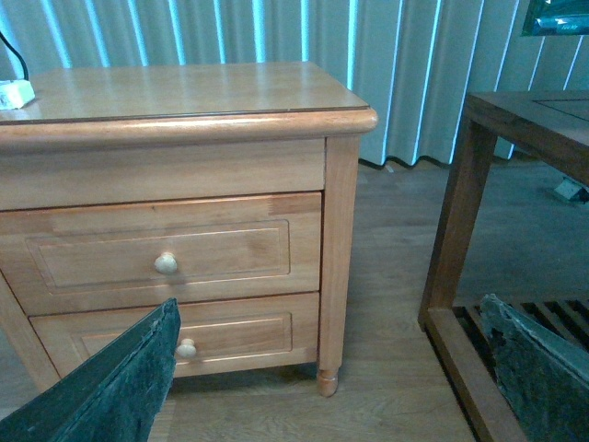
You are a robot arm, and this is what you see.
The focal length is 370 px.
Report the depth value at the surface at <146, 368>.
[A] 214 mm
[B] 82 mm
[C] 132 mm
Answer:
[B] 82 mm
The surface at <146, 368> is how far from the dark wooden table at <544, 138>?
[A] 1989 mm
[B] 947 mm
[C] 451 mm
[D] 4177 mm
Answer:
[C] 451 mm
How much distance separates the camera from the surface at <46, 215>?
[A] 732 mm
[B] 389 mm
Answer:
[B] 389 mm
